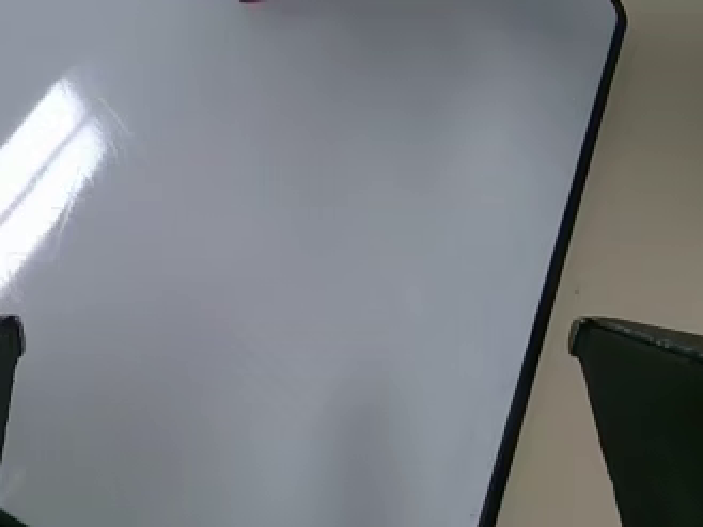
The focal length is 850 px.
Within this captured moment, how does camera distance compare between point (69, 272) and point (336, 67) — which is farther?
point (336, 67)

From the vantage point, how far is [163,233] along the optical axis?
18.9 centimetres

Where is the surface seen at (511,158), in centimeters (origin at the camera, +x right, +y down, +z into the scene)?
(4.7, -3.1, 26.3)

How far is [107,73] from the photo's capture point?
0.644ft

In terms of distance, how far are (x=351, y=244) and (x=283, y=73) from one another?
0.166 feet

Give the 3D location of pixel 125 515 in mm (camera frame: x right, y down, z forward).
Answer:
(-44, 50, 160)

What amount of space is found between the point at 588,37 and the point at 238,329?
0.19 m

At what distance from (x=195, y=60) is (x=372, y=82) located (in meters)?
0.06

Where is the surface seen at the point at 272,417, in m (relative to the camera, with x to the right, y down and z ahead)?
(-0.018, 0.034, 0.187)

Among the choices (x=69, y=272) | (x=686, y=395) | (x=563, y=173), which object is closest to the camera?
(x=686, y=395)

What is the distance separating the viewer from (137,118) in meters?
0.20

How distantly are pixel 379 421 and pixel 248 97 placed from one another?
8.9 cm

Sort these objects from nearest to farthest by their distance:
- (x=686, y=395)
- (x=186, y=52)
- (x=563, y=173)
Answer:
(x=686, y=395) → (x=186, y=52) → (x=563, y=173)

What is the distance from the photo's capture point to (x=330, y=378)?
0.20 m

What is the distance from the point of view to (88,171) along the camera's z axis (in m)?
0.18

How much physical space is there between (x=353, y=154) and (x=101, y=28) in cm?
7.3

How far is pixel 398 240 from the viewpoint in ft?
0.74

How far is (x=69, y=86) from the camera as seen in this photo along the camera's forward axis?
18.9 centimetres

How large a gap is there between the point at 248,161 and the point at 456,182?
65 mm

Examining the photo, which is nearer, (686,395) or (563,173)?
(686,395)

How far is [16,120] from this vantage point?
17.7 centimetres

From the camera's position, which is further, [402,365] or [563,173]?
[563,173]

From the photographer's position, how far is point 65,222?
176 millimetres
